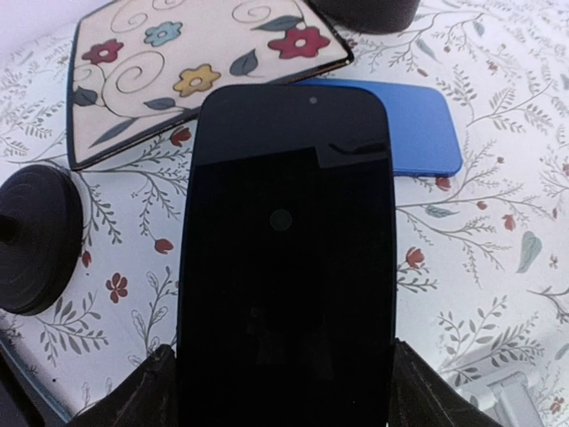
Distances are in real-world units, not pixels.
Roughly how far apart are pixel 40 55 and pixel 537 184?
0.51 metres

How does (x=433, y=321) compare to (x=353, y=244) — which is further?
(x=433, y=321)

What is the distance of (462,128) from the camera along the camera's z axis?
18.7cm

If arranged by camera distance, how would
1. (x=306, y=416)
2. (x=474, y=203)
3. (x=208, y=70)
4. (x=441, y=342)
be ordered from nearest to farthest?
(x=306, y=416), (x=441, y=342), (x=474, y=203), (x=208, y=70)

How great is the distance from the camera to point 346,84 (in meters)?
0.20

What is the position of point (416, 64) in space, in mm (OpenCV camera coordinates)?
(108, -116, 208)

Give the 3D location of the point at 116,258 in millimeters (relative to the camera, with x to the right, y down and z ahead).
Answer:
(-101, 30, 165)

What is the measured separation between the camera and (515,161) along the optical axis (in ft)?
0.58

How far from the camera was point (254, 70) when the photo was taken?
194 mm

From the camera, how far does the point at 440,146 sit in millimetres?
175

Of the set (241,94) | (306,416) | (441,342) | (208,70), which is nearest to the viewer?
(306,416)

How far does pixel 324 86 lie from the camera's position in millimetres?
105

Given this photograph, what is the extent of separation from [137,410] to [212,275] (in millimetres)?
47

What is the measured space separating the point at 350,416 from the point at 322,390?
15 mm

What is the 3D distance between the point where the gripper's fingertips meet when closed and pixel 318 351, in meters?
0.01

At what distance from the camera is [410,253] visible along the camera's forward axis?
0.16 meters

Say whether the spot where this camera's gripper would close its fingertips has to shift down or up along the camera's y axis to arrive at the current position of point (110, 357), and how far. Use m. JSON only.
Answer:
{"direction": "down", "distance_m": 0.035}

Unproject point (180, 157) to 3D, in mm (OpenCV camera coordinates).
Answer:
(-65, -34, 186)

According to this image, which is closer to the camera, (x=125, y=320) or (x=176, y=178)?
(x=125, y=320)

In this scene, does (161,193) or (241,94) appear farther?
(161,193)

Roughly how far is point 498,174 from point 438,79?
3.45 inches

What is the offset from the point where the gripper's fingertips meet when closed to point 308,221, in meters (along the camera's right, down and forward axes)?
(0.008, -0.048, 0.002)

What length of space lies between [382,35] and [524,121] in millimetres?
142

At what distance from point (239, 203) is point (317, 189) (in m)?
0.03

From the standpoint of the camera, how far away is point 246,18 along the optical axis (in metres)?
0.22

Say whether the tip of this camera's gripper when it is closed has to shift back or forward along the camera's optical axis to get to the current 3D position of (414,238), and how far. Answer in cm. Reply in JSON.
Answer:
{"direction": "forward", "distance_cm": 6.8}

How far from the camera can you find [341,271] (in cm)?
9.2
